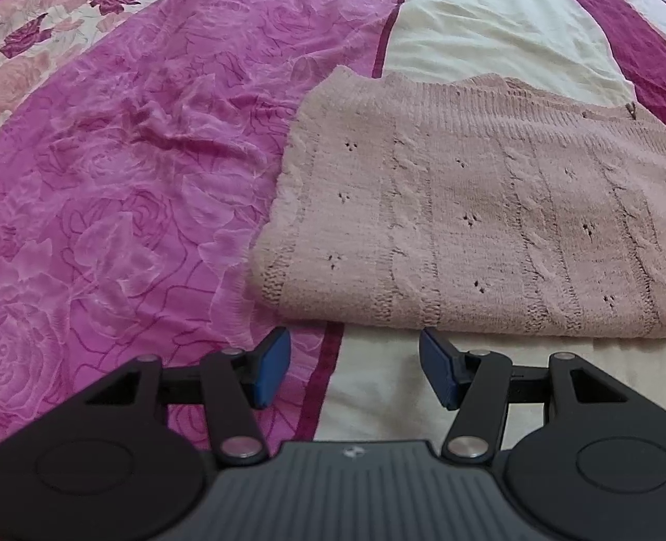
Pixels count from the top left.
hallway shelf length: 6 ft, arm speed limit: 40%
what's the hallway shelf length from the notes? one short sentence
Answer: The hallway shelf is 6 ft long.
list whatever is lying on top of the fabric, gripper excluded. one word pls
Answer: Knitwear
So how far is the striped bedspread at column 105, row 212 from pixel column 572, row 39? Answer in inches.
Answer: 21.1 in
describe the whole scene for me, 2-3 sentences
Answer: A folded pale pink knit item with cable patterns and small holes lies on fabric with purple floral and cream sections separated by a dark magenta band. A black two-fingered gripper with blue-grey fingertips is in the foreground, open and not holding anything.
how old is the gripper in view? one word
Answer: Unknown
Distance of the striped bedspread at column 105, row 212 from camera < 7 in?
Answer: no
